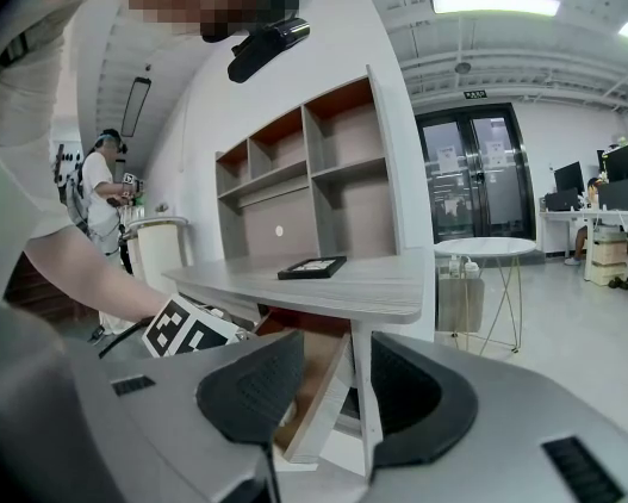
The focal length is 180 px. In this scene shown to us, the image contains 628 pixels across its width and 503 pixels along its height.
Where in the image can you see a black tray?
[312, 266]

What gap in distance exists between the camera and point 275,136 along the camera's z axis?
0.737 m

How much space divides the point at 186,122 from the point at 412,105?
10.601 feet

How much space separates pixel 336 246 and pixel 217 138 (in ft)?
3.894

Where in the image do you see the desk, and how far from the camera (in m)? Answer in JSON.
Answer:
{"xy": [335, 287], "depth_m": 0.264}

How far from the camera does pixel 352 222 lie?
0.644 meters

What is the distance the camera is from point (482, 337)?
2.809 feet

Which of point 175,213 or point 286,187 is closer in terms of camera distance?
point 286,187

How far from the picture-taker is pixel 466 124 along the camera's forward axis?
2.009 meters

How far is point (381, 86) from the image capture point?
0.483m

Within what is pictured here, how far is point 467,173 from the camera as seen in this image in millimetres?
2218

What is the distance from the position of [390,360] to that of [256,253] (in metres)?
0.983

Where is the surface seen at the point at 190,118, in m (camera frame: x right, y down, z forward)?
(-1.298, -1.311, 1.398)

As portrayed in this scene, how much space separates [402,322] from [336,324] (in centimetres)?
19.9

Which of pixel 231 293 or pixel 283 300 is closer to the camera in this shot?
pixel 283 300

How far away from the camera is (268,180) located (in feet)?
2.426

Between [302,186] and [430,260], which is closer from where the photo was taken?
[430,260]

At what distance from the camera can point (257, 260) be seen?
74.6 cm

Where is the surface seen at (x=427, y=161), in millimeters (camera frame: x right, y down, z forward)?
(1962, -1590, 2567)

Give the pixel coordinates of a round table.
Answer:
[490,249]
